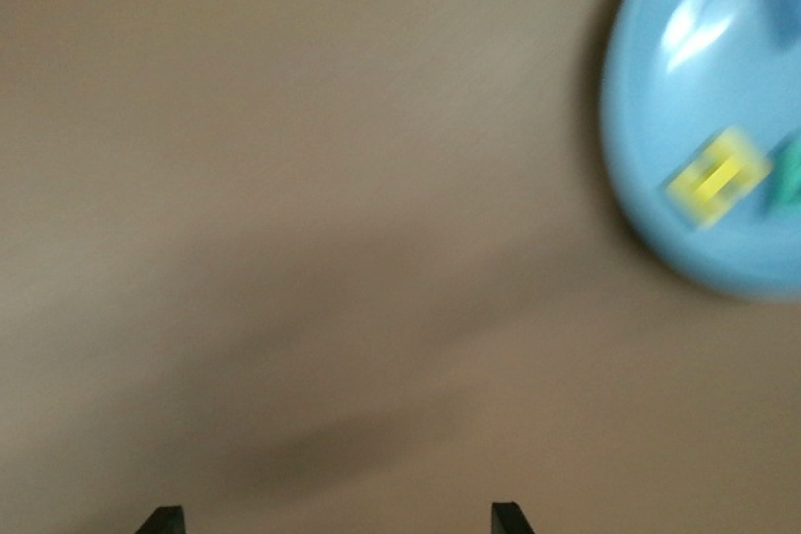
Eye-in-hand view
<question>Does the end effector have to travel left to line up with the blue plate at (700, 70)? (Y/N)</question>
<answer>N</answer>
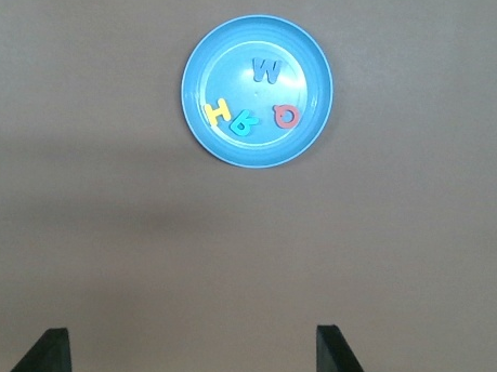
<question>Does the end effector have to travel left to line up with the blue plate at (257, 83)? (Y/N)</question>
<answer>N</answer>
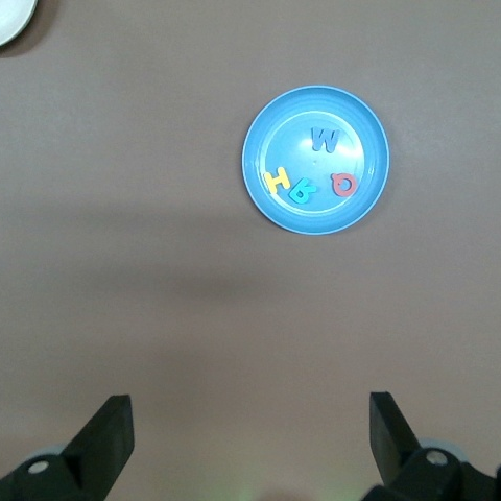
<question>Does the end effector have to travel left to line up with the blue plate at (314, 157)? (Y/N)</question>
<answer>N</answer>
